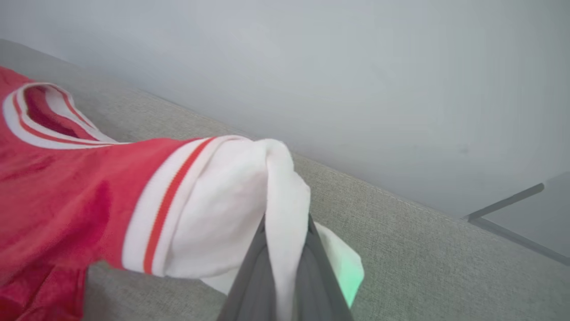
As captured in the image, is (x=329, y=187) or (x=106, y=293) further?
(x=329, y=187)

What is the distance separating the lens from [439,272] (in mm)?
184

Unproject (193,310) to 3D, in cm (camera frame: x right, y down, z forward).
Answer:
(-6.4, 10.5, 15.2)

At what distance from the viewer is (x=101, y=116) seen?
0.790 ft

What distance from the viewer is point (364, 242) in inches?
7.47

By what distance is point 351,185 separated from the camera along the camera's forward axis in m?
0.221

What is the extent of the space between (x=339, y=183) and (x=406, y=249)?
0.081 m

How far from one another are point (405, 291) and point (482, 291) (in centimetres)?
7.3

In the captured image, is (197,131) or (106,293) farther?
(197,131)

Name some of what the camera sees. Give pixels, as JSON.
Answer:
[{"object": "garment", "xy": [58, 192]}]

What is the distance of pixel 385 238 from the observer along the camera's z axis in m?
0.194

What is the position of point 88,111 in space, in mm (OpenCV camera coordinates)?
(-222, -54, 244)

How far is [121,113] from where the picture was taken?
24.5 centimetres

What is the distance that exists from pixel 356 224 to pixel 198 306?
140 millimetres

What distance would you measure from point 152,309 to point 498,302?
27.3 cm

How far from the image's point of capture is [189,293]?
0.515ft

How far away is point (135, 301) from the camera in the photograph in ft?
0.497
